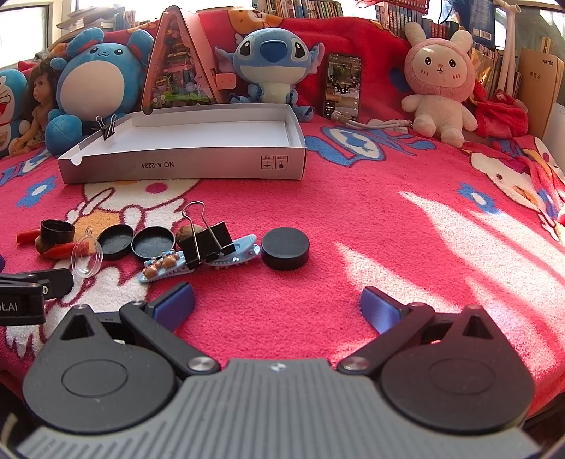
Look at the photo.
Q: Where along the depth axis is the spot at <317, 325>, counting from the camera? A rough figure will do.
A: 0.14 m
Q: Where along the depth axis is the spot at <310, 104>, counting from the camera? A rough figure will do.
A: 0.52 m
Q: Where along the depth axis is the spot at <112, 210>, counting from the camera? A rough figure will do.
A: 0.21 m
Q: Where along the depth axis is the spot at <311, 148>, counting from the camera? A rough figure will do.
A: 0.34 m
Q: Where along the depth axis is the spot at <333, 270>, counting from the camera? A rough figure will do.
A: 0.17 m
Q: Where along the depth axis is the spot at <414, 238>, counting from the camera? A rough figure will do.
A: 0.20 m
